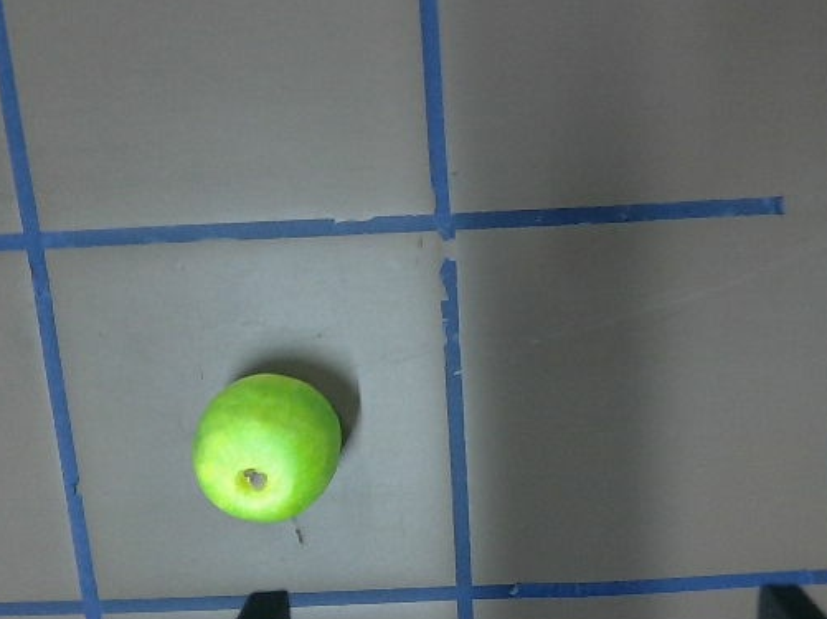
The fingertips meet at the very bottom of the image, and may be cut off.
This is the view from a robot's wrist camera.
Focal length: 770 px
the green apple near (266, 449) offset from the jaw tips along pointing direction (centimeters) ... 23.6
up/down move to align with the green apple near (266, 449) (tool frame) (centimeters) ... 3.2 down
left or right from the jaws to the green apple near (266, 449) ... left
